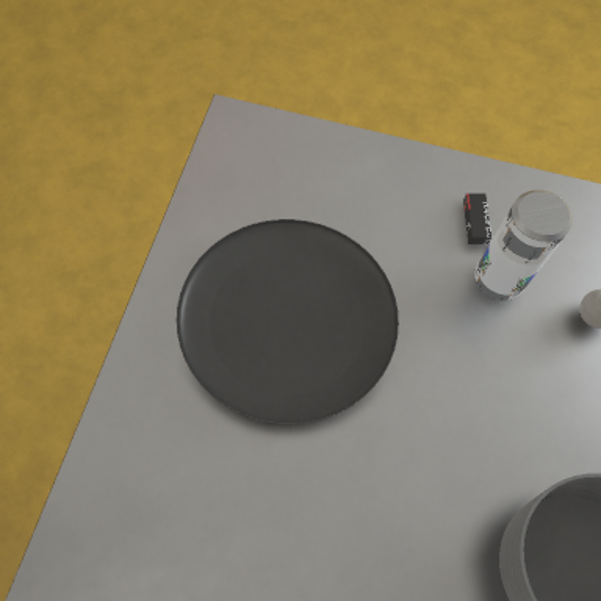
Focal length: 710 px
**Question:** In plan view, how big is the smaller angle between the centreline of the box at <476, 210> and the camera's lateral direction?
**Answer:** Approx. 89 degrees

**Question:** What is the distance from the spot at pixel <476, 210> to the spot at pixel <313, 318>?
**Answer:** Approx. 216 mm

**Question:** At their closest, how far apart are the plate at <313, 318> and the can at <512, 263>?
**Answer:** Approx. 91 mm

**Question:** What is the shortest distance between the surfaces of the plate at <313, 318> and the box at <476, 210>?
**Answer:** Approx. 105 mm

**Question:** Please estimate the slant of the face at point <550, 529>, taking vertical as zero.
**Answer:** Approx. 90 degrees

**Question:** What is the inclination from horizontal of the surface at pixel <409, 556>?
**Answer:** Approx. 0 degrees

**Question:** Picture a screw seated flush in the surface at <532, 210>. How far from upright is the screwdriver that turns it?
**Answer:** Approx. 0 degrees

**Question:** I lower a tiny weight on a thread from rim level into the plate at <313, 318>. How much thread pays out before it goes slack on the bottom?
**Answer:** Approx. 16 mm

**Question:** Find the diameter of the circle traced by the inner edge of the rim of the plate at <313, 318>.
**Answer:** Approx. 222 mm

